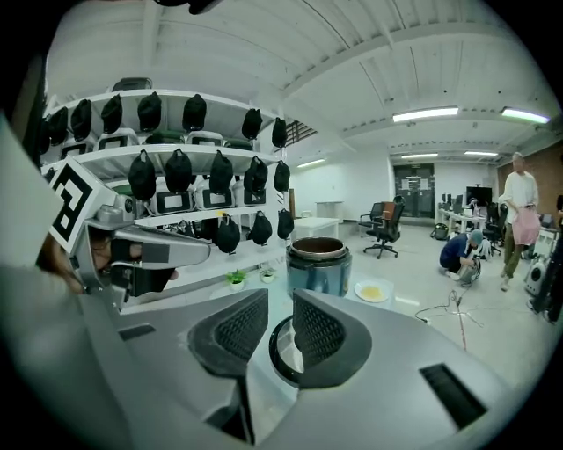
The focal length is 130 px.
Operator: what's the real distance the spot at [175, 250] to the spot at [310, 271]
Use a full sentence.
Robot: As the crow flies, the spot at [175, 250] to the spot at [310, 271] is 0.39 m.
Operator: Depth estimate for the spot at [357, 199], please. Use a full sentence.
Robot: In camera coordinates, the spot at [357, 199] has a depth of 3.97 m.
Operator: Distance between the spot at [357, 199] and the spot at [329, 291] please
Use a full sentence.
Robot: The direct distance between the spot at [357, 199] and the spot at [329, 291] works out to 4.42 m.
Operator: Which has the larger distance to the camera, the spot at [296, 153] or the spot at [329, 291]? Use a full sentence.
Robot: Between the spot at [329, 291] and the spot at [296, 153], the one that lies farther from the camera is the spot at [296, 153].
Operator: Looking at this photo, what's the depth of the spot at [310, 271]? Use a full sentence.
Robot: The estimated depth of the spot at [310, 271] from the camera is 0.41 m.
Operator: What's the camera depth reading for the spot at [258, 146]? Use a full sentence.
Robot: From where the picture was taken, the spot at [258, 146] is about 1.48 m away.
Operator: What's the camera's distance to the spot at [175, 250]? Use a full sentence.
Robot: The depth of the spot at [175, 250] is 0.11 m.
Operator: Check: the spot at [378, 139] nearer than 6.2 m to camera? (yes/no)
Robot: Yes.
